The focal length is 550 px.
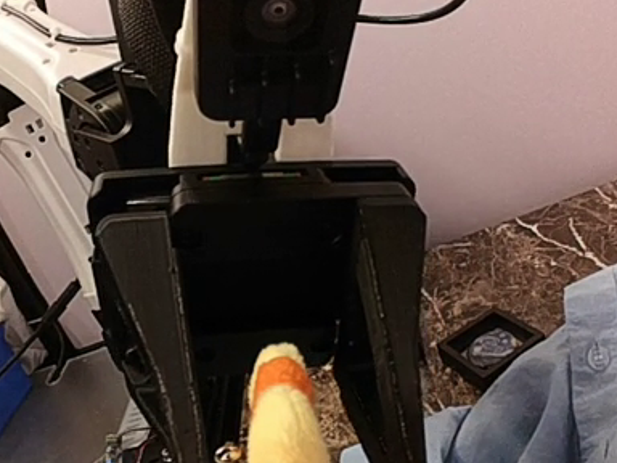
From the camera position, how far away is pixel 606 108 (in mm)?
656

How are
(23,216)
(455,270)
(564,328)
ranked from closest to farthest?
1. (564,328)
2. (455,270)
3. (23,216)

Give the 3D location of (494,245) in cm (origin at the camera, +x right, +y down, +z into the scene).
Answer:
(21.6, 1.4, 61.6)

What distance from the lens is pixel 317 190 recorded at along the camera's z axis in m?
0.16

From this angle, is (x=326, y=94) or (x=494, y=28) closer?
(x=326, y=94)

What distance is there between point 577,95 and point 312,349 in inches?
24.58

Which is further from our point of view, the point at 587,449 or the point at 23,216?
the point at 23,216

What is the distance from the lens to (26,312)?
723 millimetres

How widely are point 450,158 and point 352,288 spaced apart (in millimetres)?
550

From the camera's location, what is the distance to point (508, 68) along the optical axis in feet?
2.08

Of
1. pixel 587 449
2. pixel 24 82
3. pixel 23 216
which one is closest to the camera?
pixel 587 449

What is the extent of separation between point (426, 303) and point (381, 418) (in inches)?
17.60

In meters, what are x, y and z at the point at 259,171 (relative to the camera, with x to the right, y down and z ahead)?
(-0.015, -0.018, 0.168)

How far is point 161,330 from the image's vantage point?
12.3 cm

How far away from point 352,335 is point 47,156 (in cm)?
37.3

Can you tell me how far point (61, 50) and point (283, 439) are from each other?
0.30 meters

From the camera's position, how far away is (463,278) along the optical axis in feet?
1.90

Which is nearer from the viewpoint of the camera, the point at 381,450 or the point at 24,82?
the point at 381,450

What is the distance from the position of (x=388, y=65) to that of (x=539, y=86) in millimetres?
199

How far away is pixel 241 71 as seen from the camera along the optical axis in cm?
12.7

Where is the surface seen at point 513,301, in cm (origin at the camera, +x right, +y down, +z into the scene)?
(20.0, 6.6, 50.9)

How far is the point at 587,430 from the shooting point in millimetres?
224

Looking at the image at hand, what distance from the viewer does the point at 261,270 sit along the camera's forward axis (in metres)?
0.17
